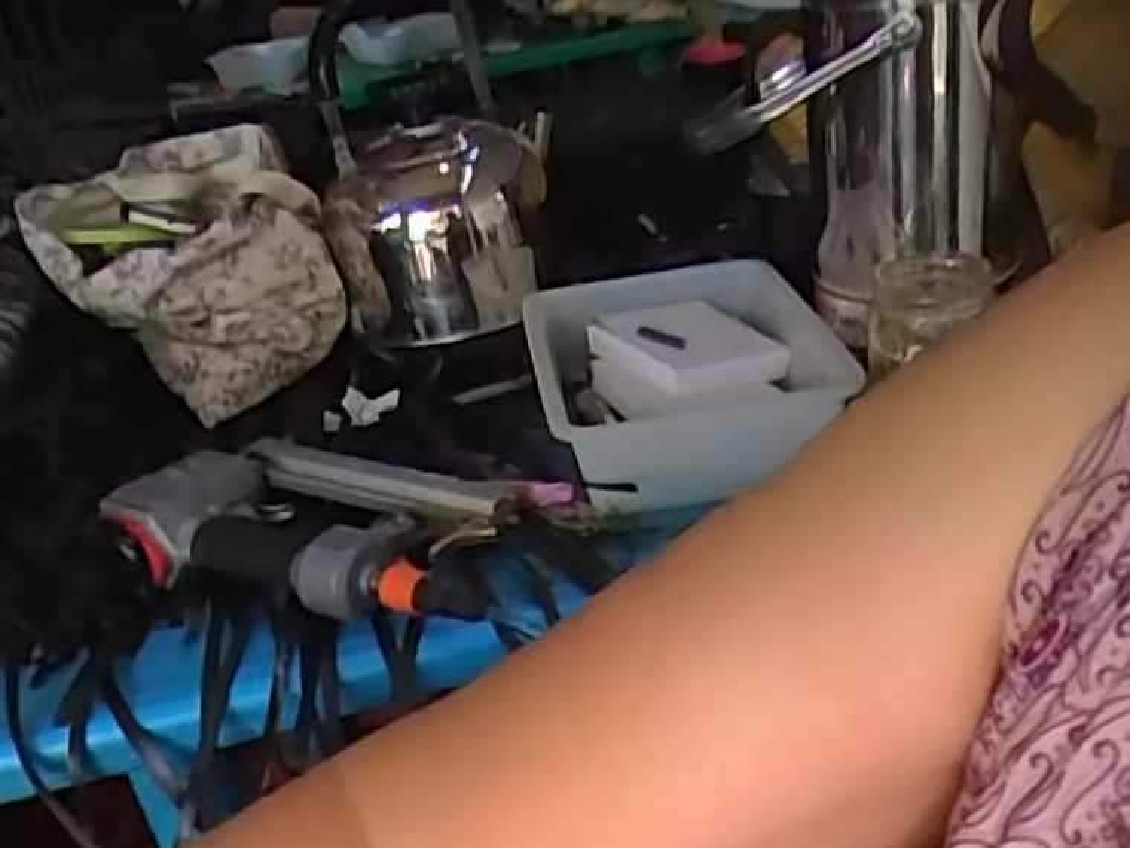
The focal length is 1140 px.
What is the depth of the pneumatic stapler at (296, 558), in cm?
74.1
